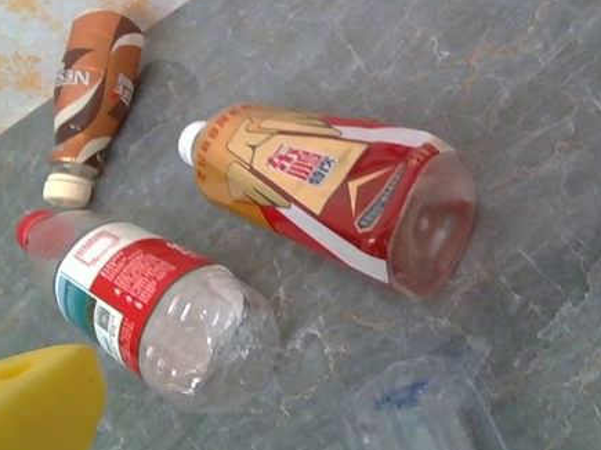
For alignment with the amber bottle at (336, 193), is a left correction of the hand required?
Yes.
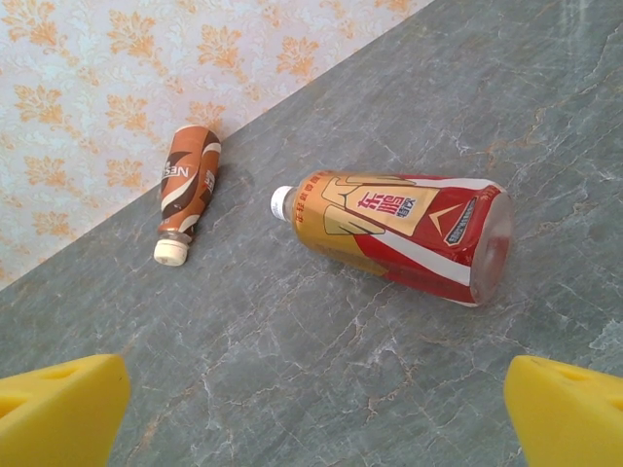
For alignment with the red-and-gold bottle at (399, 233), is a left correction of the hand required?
No.
